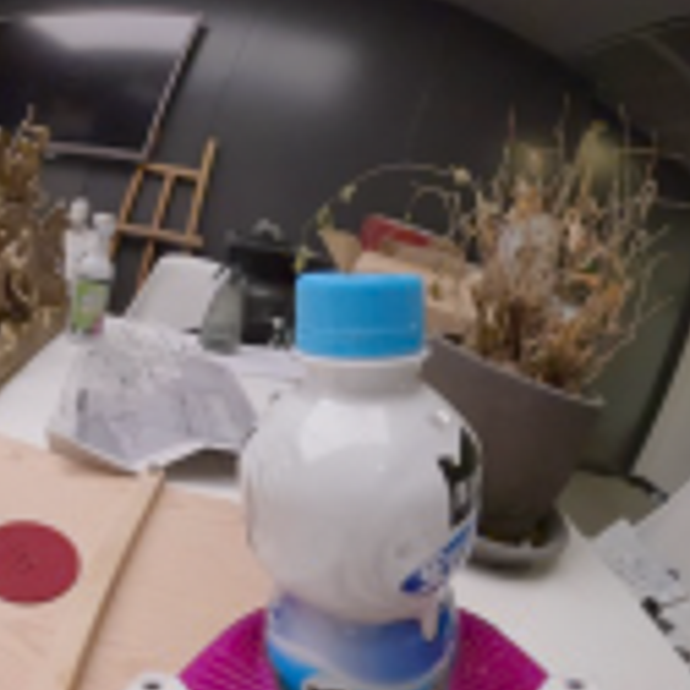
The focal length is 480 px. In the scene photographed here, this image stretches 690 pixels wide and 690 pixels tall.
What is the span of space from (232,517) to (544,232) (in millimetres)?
476

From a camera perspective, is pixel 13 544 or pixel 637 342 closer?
pixel 13 544

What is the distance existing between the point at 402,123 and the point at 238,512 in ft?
8.011

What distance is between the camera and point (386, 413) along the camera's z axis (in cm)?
9.3

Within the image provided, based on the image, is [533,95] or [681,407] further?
[681,407]

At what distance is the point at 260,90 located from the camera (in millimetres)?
2236

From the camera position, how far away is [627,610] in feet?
1.383

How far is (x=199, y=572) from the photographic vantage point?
332 millimetres

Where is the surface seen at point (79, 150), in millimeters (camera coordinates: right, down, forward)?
(-1348, -1056, 2022)

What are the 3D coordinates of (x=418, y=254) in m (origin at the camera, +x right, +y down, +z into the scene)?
(0.147, -0.187, 0.957)

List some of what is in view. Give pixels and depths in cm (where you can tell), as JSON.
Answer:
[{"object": "red disc", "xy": [30, 561], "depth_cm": 26.9}, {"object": "clear bottle", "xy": [358, 539]}]

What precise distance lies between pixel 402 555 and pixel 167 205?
8.203 feet

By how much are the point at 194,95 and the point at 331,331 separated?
2.599m

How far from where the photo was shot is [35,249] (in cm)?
68.2

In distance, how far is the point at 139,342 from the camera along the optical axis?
2.643 ft

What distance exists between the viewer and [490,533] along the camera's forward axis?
48.3 centimetres

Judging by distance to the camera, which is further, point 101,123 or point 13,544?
point 101,123

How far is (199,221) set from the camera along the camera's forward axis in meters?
2.336
